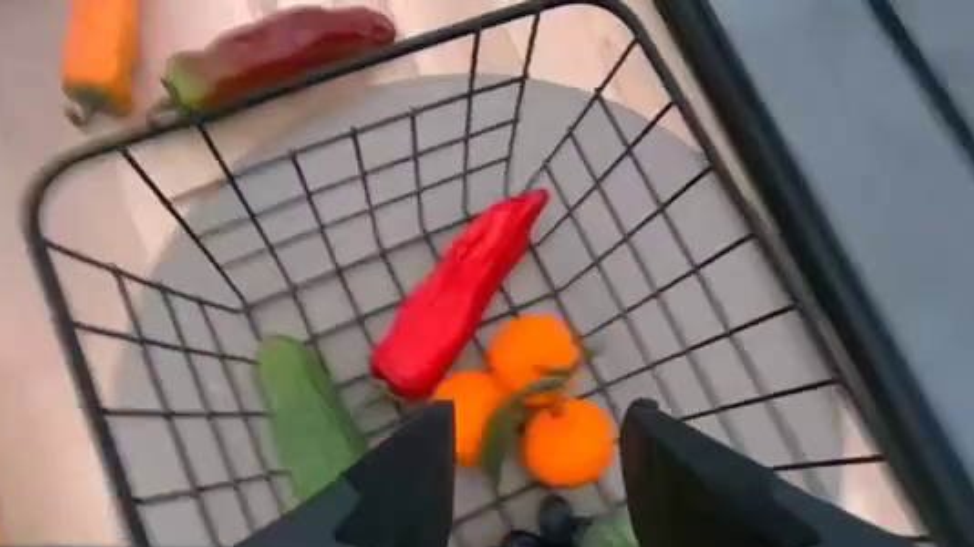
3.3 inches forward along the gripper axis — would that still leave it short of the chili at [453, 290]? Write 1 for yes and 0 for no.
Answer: 1
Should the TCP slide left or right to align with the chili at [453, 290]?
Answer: Hmm, left.
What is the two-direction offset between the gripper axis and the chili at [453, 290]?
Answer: You'd move 1.0 inches left and 1.0 inches down.
